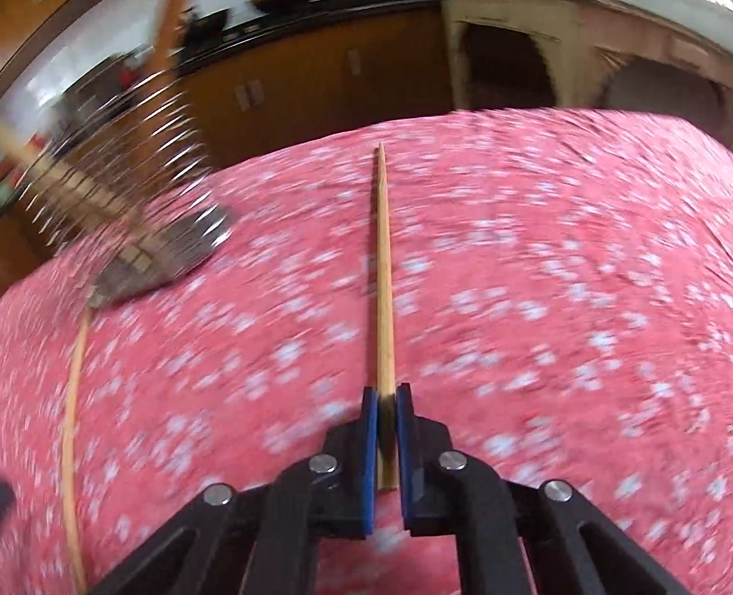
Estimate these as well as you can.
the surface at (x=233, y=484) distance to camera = 11.3 centimetres
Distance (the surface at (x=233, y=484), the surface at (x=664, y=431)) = 17.3 centimetres
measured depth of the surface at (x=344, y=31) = 93.5 centimetres
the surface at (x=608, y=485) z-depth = 8.4 centimetres
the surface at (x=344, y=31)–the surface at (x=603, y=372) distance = 128.6 centimetres
